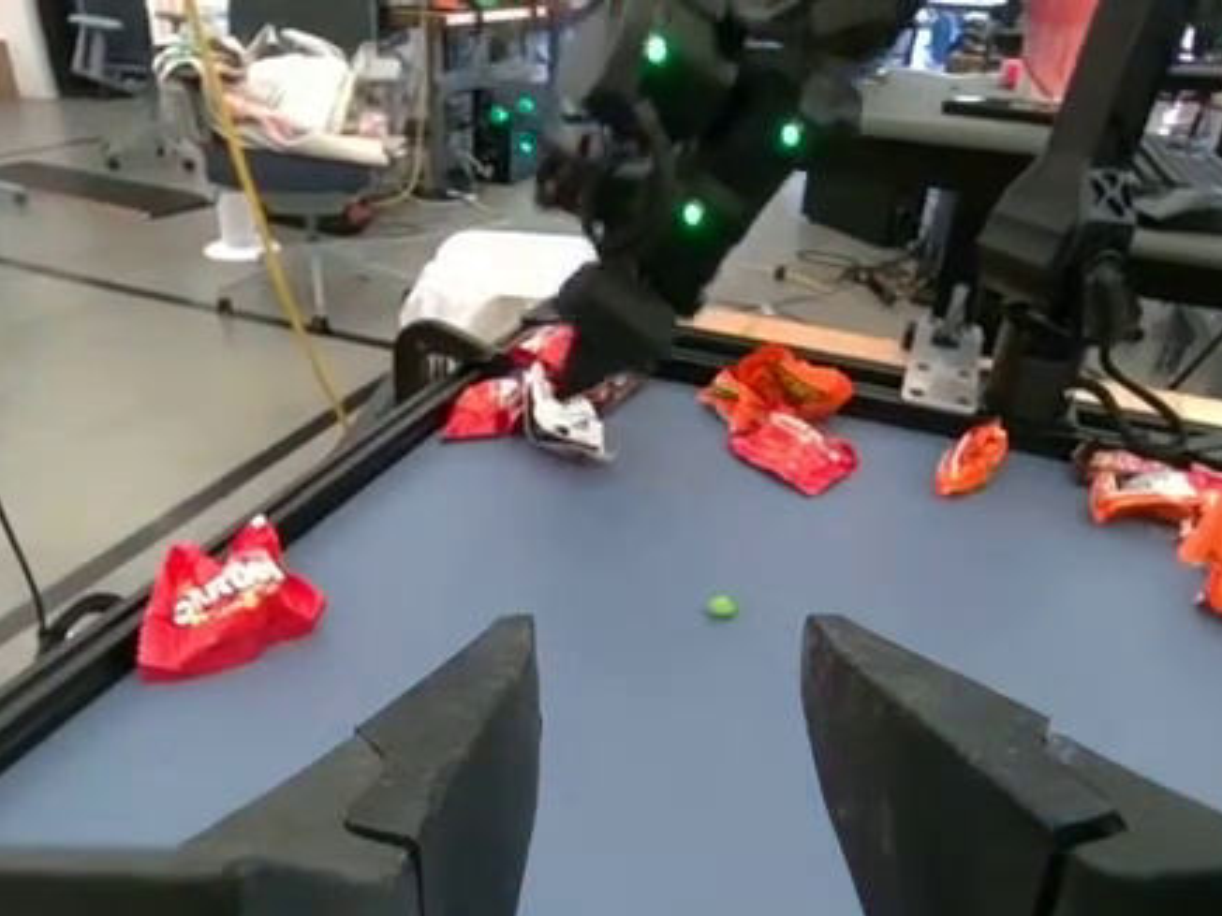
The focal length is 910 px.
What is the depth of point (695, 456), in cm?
58.5
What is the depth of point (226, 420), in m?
2.498
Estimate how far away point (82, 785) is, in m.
0.337
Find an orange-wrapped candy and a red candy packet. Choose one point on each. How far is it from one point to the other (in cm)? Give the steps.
Orange-wrapped candy: at (970, 462), depth ≈ 56.4 cm
Red candy packet: at (234, 605), depth ≈ 39.4 cm
Gap across the image ≈ 39.7 cm
Depth gap = 56.4 - 39.4 = 17.0 cm
Straight-line distance = √(gap across the image² + depth gap²) = √(39.7² + 17.0²) = 43.2 cm
